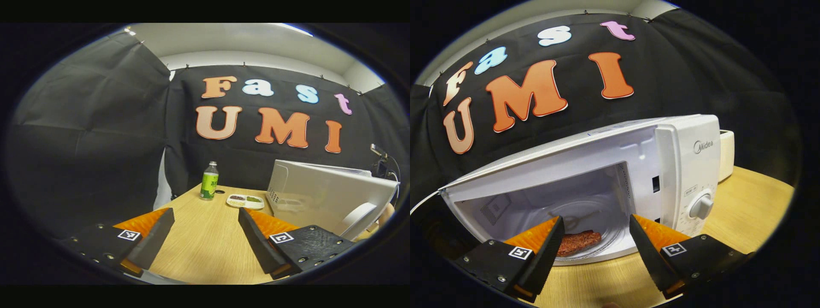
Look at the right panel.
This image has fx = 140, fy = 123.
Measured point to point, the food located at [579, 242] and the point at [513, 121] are 52.1 cm apart.
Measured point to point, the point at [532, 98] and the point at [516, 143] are 21.8 cm apart.
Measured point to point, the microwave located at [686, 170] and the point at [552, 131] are 48.2 cm apart.
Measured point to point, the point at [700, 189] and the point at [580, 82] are 55.1 cm apart.
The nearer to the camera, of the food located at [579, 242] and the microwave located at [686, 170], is the microwave.
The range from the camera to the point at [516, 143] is 43.5 cm.
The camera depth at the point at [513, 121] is 41.4 cm.
